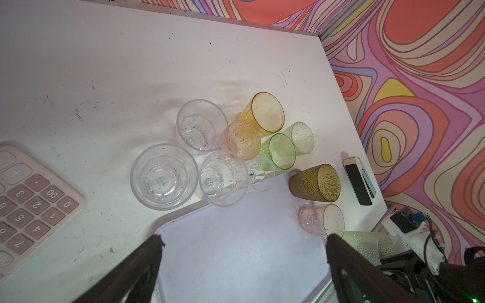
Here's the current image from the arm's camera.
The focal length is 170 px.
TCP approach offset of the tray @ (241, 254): 6.0 inches
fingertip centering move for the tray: left 0.1 inches; down 9.3 inches
